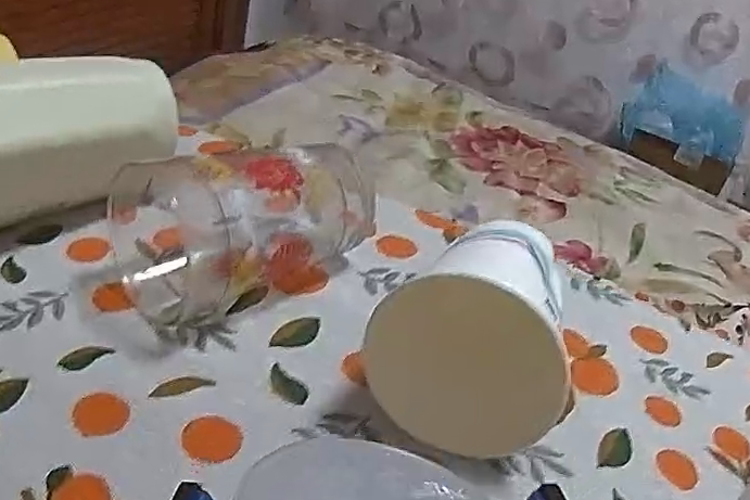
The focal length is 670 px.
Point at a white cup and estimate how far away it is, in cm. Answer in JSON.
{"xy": [466, 359], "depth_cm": 21.8}
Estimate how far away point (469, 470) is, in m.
0.235
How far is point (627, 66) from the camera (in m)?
1.833
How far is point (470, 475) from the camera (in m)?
0.233
